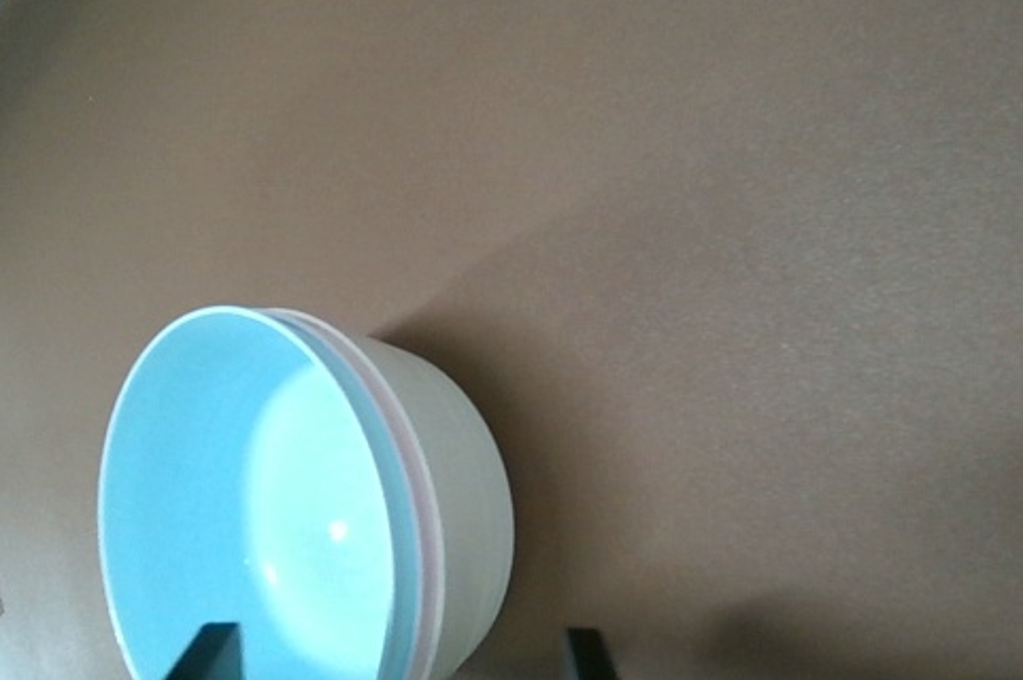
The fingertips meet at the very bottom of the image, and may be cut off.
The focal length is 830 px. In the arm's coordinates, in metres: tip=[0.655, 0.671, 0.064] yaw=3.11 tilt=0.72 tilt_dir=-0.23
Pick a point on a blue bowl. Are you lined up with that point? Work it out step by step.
Blue bowl: at (254, 485)
Going straight down, the gripper lands at: (578, 598)
Error right in the picture ~ -0.101 m
Error up in the picture ~ 0.025 m
Picture right, in the arm's axes = (cos(yaw), sin(yaw)) = (cos(3.11), sin(3.11)) = (-1.000, 0.032)
Picture up, in the arm's axes = (-sin(yaw), cos(yaw)) = (-0.032, -1.000)
Move = error right * picture right + error up * picture up = -0.101 * (-1.000, 0.032) + 0.025 * (-0.032, -1.000) = (0.100, -0.028) m
Target = tip + move = (0.655, 0.671) + (0.100, -0.028) = (0.755, 0.643) m
Length of the move = sqrt(0.100**2 + (-0.028)**2) = 0.104 m
Lined up (within 0.02 m)? 0.104 >= 0.02, so no
